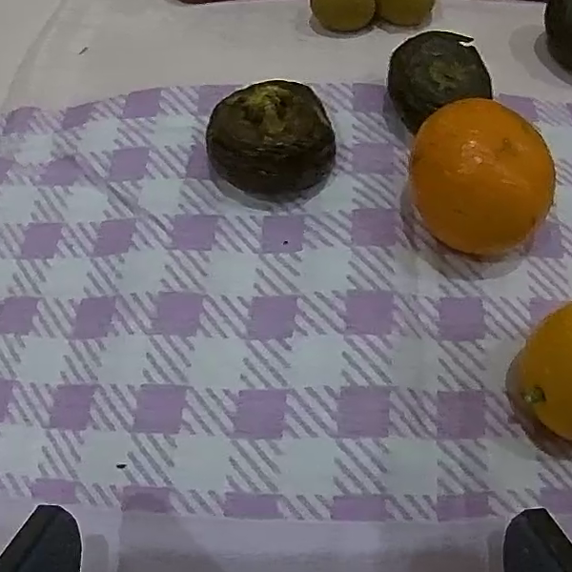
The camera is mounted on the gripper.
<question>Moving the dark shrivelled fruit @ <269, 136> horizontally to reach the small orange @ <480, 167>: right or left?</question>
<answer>Right</answer>
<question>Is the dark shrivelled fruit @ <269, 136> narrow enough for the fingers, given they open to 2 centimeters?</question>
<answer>No</answer>
